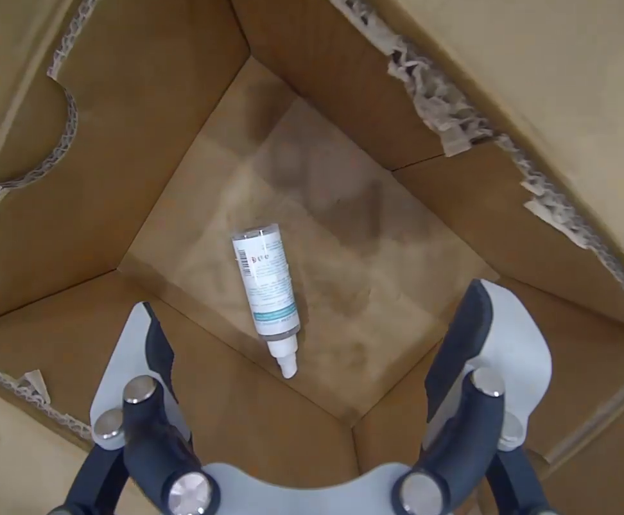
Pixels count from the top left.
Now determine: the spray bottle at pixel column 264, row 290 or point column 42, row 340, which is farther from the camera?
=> the spray bottle at pixel column 264, row 290
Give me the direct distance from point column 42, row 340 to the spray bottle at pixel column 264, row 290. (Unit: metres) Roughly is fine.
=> 0.14 m
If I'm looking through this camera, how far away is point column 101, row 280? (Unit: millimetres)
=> 260 mm
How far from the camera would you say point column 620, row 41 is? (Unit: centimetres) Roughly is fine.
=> 10 cm
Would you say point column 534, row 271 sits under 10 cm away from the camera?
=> no
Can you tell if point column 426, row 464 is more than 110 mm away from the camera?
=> no
